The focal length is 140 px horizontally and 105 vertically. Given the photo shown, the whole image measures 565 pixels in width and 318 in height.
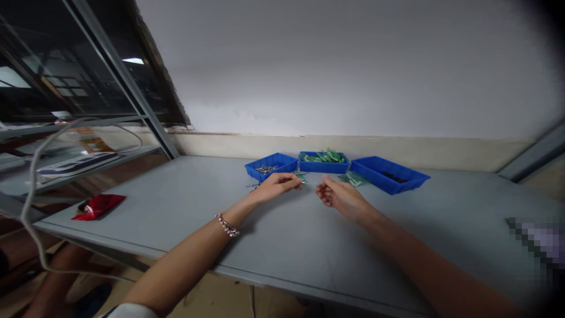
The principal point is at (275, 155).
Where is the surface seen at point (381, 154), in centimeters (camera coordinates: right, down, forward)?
(33.0, -0.5, 42.3)

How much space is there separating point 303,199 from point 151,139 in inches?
32.02

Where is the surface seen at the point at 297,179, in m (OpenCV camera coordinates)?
(0.044, 0.062, 0.267)

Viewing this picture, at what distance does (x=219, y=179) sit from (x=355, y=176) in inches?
19.94

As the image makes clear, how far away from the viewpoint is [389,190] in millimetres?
320

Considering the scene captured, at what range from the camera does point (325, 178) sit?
10.68 inches

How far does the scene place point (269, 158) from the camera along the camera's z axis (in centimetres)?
46.3

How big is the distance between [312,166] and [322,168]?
0.031 m

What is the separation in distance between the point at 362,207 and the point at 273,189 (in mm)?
145

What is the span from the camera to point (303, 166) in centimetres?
42.4

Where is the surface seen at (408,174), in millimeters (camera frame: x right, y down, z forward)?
(353, 65, 358)

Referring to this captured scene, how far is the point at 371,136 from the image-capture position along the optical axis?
41.6 centimetres

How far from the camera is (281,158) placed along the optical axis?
0.475 meters

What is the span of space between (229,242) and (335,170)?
348 millimetres

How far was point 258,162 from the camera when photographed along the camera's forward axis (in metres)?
0.440

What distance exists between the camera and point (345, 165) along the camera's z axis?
15.96 inches

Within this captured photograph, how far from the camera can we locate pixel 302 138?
0.471m

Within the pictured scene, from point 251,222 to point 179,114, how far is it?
1.850ft
